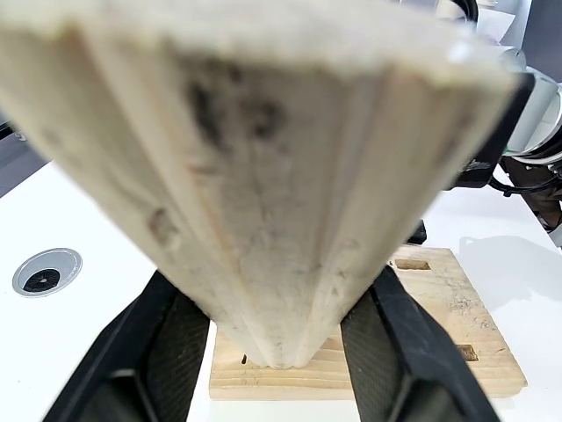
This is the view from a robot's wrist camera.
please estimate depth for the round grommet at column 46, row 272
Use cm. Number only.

24.7

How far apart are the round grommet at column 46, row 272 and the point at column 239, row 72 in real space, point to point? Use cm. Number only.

30.7

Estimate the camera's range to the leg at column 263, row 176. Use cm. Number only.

4.2

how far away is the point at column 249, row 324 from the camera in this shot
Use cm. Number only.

7.6

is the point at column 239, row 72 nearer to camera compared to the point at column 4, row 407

yes

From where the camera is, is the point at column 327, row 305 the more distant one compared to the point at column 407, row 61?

yes

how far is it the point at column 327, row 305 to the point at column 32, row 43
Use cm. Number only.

6.9

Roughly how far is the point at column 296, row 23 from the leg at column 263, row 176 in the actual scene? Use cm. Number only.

2.1

